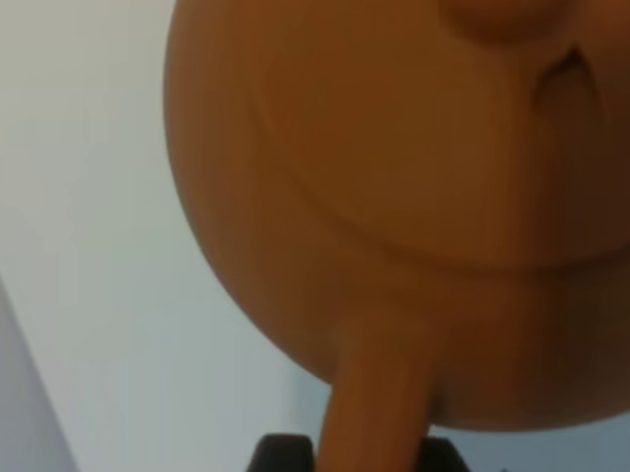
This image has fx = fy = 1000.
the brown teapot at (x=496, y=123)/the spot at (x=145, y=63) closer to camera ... brown teapot at (x=496, y=123)
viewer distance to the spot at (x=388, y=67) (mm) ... 101
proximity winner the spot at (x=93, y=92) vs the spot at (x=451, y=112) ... spot at (x=451, y=112)
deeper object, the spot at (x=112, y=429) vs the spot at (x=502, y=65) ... spot at (x=112, y=429)
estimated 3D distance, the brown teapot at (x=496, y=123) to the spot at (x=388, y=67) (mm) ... 12
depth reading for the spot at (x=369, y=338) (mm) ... 103
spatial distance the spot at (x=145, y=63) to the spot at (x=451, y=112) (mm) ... 224
